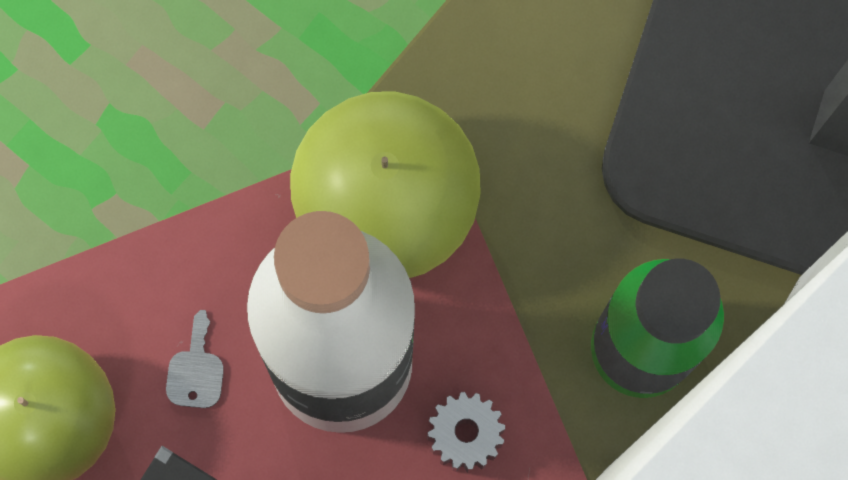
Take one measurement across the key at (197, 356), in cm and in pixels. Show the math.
Physical size ≈ 4.1 cm
Edges: (191, 406), (203, 310)
Size in the image = √((203 − 191)² + (406 − 310)²) = 97 px
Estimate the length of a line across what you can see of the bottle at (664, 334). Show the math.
Physical size ≈ 4.3 cm
Edges: (617, 287), (696, 366)
Size in the image = √((696 − 617)² + (366 − 287)²) = 112 px
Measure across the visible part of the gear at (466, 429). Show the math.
Physical size ≈ 2.8 cm
Edges: (463, 466), (469, 399)
Size in the image = √((469 − 463)² + (466 − 399)²) = 67 px
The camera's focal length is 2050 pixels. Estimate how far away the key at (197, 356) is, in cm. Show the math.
Distance from the camera = focal length × physical size ÷ size in the image = 2050 × 4.1 ÷ 97 = 86.6 cm
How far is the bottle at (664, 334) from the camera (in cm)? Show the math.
Distance from the camera = focal length × physical size ÷ size in the image = 2050 × 4.3 ÷ 112 = 78.7 cm
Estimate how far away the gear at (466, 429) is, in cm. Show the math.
Distance from the camera = focal length × physical size ÷ size in the image = 2050 × 2.8 ÷ 67 = 85.7 cm
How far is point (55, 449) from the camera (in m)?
0.809
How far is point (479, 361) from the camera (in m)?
0.870
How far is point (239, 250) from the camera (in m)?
0.878
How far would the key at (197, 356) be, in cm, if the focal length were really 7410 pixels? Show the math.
Distance from the camera = focal length × physical size ÷ size in the image = 7410 × 4.1 ÷ 97 = 313.2 cm
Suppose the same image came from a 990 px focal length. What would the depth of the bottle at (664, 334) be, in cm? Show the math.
Distance from the camera = focal length × physical size ÷ size in the image = 990 × 4.3 ÷ 112 = 38.0 cm
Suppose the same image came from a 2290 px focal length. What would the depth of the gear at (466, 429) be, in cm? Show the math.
Distance from the camera = focal length × physical size ÷ size in the image = 2290 × 2.8 ÷ 67 = 95.7 cm
